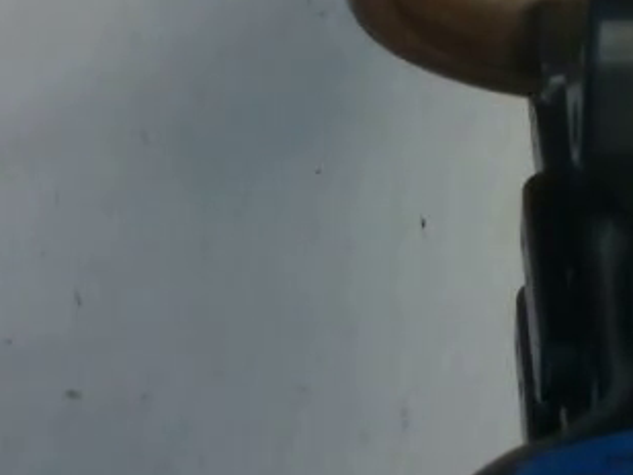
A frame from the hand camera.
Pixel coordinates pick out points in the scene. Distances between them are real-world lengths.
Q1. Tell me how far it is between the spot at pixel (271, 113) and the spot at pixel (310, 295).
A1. My estimate is 7.3 centimetres.

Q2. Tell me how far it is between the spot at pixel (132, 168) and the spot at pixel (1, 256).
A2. My estimate is 6.0 centimetres.

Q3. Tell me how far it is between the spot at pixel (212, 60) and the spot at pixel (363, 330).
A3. My estimate is 11.8 centimetres.

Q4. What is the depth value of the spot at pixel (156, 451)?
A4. The camera is 49.7 centimetres from the spot at pixel (156, 451).

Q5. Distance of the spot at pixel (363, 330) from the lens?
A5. Close to 47.0 centimetres.

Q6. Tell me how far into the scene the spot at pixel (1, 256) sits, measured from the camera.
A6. The camera is 45.8 centimetres from the spot at pixel (1, 256).

